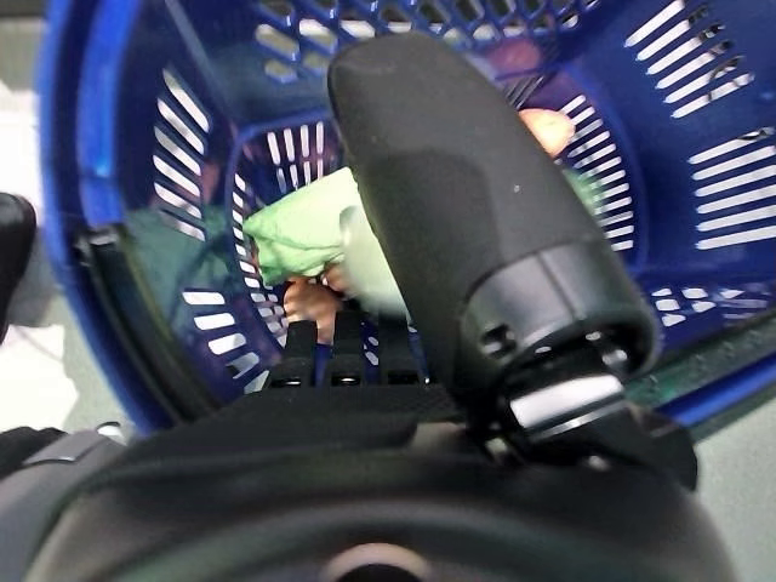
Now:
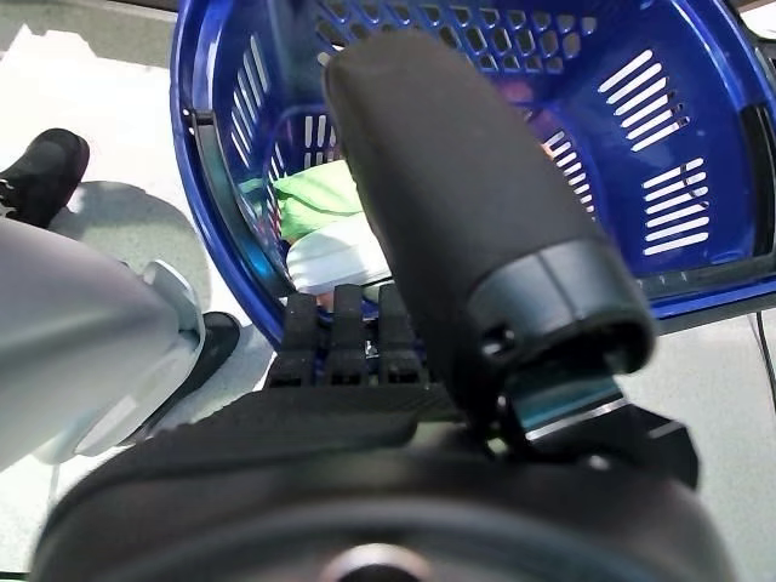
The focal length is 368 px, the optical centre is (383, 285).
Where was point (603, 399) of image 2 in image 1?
on the gripper
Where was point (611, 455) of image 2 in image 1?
on the gripper
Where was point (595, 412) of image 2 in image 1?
on the gripper
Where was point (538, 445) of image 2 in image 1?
on the gripper
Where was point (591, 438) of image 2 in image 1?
on the gripper
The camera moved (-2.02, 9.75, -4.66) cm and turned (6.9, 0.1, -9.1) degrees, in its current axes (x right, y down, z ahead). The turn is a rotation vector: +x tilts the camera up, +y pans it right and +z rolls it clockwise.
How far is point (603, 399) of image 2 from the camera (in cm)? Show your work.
In image 1: it moves with the camera, so can't triangulate
Estimated depth ≈ 5.4 cm
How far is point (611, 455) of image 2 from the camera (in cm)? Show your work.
In image 1: it moves with the camera, so can't triangulate
Estimated depth ≈ 5.2 cm
